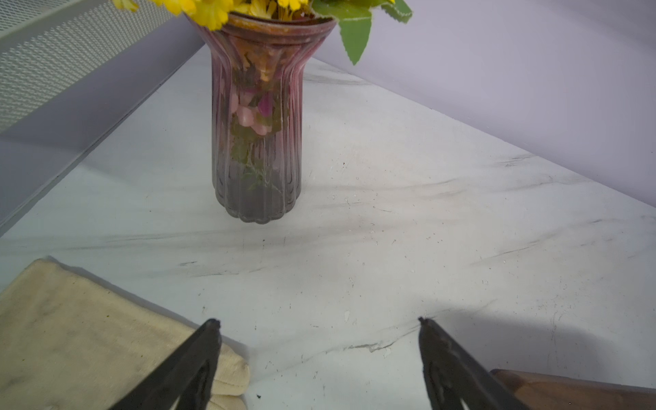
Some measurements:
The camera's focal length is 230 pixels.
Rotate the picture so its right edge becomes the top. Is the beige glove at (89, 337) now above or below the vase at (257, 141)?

below

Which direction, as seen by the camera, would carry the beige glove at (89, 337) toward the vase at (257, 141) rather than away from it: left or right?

right

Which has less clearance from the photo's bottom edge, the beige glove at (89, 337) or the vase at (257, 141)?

the beige glove

